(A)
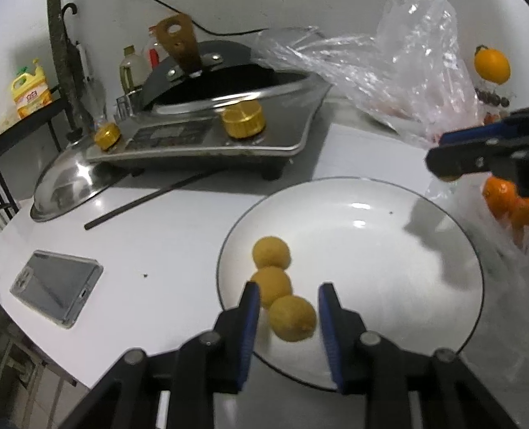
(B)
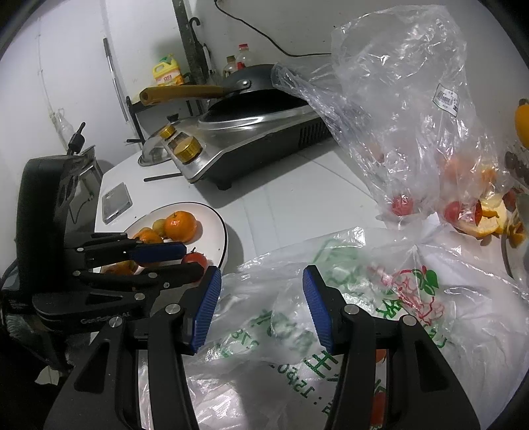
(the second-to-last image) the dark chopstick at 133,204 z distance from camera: 11.6in
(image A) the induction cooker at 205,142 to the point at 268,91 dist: 4.6in
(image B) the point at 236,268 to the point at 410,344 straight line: 7.0in
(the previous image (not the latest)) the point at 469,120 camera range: 11.3in
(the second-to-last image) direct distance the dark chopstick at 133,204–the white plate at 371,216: 10.8in
